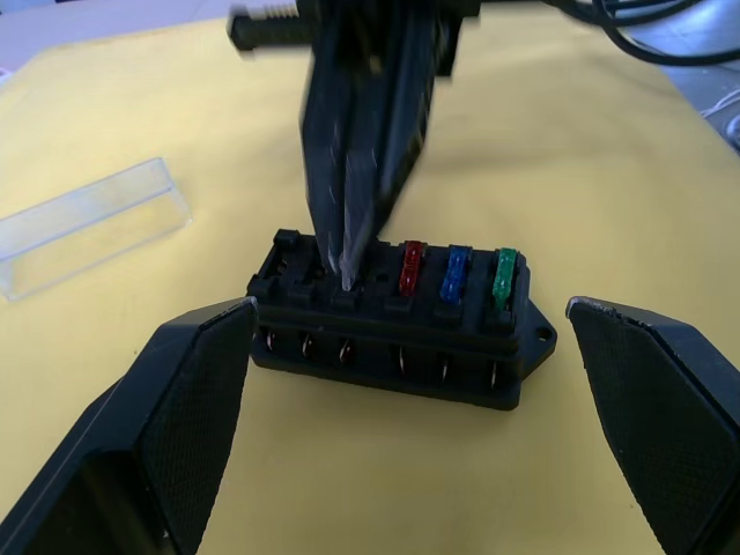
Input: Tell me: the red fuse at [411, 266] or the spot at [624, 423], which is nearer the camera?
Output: It looks like the spot at [624, 423] is nearer.
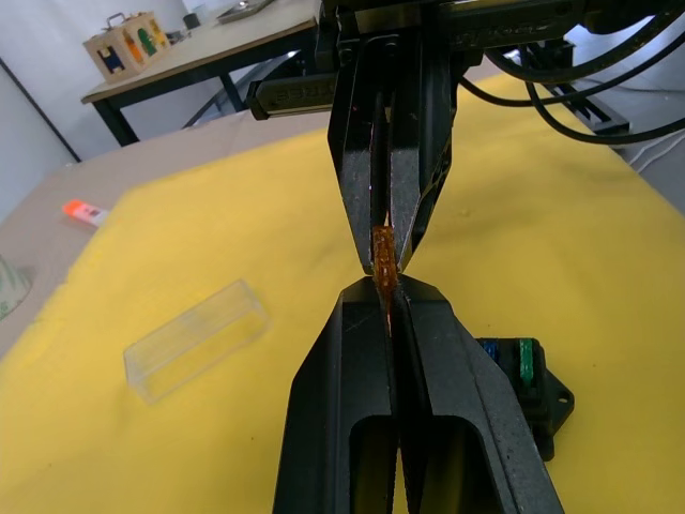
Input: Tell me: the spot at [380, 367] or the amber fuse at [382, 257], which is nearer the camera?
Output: It looks like the spot at [380, 367] is nearer.
